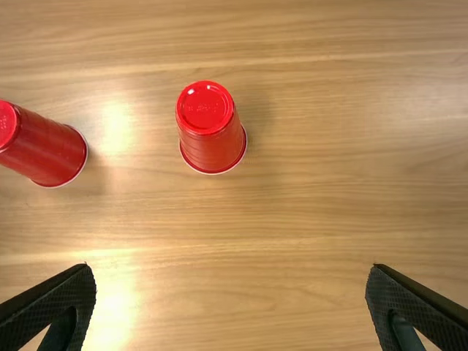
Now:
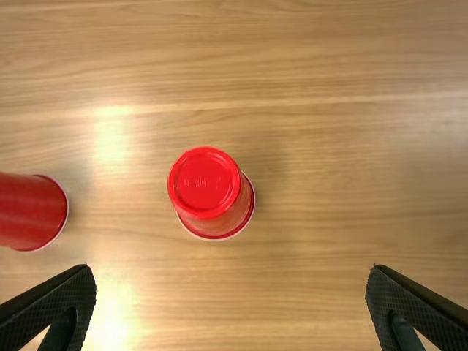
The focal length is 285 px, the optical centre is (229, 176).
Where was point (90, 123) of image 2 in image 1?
[103, 80]
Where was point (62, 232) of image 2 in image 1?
[82, 171]
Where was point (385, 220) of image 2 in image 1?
[357, 156]
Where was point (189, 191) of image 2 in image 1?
[192, 114]
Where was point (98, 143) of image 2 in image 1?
[111, 97]
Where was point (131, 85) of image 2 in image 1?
[138, 48]
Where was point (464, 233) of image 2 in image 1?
[422, 165]
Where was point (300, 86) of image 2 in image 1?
[285, 47]
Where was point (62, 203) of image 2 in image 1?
[82, 147]
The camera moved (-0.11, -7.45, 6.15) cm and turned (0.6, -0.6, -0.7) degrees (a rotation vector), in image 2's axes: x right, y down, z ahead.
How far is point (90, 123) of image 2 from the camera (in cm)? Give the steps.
Same point in image 1: (103, 80)
Lens distortion: small
Without the rotation = (103, 80) rotated by (-0.6, 0.6, 0.7) degrees = (108, 82)
Disparity in y = 82 - 123 = -41 px
Pixels from centre = 82 - 176 = -94 px
Depth = (focal length · move down - pixels from centre · move ahead) / disparity = (285 · (-7.45) - (-94) · 6.15) / (-41) = (-2123.25 - (-578.1)) / (-41) = -1545.15 / (-41) = 37.7 cm
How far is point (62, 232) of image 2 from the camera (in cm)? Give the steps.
Same point in image 1: (82, 171)
Lens distortion: small
Without the rotation = (82, 171) rotated by (-0.6, 0.6, 0.7) degrees = (86, 172)
Disparity in y = 172 - 232 = -60 px
Pixels from centre = 172 - 176 = -4 px
Depth = (focal length · move down - pixels from centre · move ahead) / disparity = (285 · (-7.45) - (-4) · 6.15) / (-60) = (-2123.25 - (-24.6)) / (-60) = -2098.65 / (-60) = 35.0 cm
